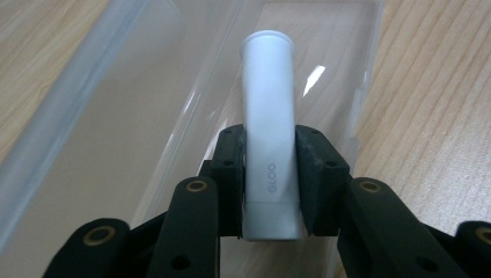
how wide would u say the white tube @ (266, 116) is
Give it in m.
0.018 m.
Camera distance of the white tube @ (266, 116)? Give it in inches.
3.7 in.
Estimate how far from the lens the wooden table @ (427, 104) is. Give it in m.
0.111 m.
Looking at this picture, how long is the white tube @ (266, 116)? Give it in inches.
3.2 in.
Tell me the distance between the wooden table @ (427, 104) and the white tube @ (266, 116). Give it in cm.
7.5 cm.
